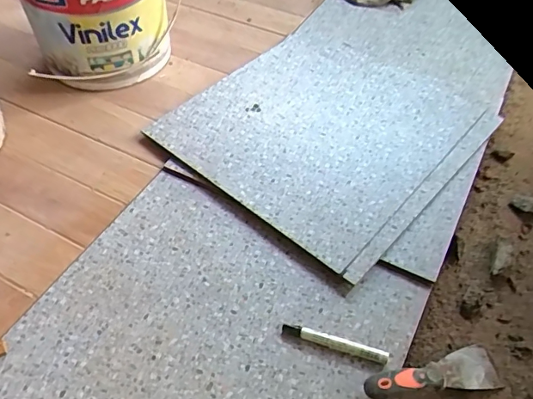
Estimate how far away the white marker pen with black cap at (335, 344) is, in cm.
66.3
